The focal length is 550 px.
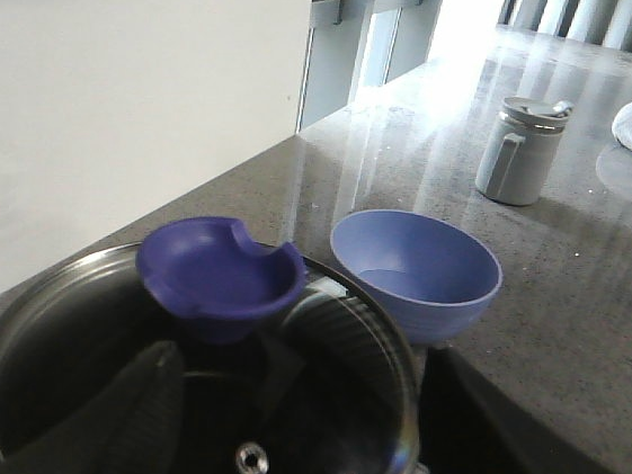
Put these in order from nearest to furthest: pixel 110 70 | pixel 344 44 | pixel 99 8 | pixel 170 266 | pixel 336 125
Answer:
pixel 170 266, pixel 99 8, pixel 110 70, pixel 336 125, pixel 344 44

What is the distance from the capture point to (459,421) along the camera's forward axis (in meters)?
0.10

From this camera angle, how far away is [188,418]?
0.606 feet

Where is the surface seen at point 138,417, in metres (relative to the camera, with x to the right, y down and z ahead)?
(-0.027, 0.027, 0.085)

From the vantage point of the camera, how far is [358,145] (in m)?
0.85

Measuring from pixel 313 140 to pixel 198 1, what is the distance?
329mm

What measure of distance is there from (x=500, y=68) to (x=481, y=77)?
0.543ft

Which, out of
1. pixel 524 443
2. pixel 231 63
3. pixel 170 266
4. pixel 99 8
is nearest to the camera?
pixel 524 443

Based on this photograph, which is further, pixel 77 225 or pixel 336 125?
pixel 336 125

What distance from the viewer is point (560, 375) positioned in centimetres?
46.8

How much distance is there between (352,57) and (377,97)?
0.68 m

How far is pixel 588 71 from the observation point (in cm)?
164.3

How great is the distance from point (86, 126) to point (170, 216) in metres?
0.14

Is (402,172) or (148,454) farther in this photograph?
(402,172)

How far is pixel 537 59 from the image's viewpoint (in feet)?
5.58

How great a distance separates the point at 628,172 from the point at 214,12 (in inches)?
28.24

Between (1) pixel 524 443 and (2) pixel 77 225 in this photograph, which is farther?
(2) pixel 77 225

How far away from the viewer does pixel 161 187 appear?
59.2 centimetres

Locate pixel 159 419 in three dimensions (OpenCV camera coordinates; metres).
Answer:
(-0.027, 0.031, 0.096)

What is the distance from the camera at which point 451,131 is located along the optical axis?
0.97 m

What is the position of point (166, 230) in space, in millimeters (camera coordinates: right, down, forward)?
(-58, -3, 215)

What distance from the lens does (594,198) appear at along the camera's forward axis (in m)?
0.81

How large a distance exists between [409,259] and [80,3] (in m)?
0.36
